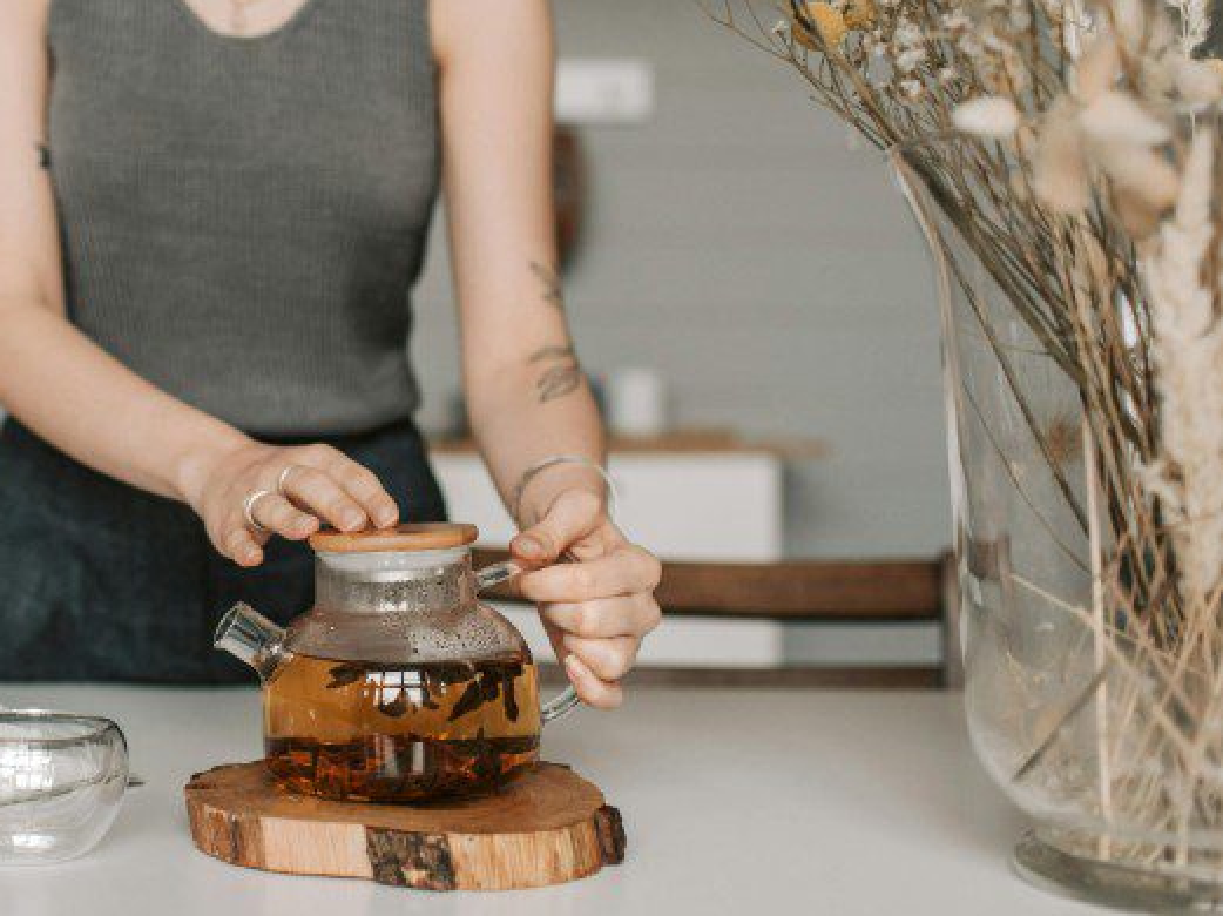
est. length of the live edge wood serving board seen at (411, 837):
0.21 m
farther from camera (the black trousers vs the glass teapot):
the black trousers
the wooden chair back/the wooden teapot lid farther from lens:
the wooden chair back
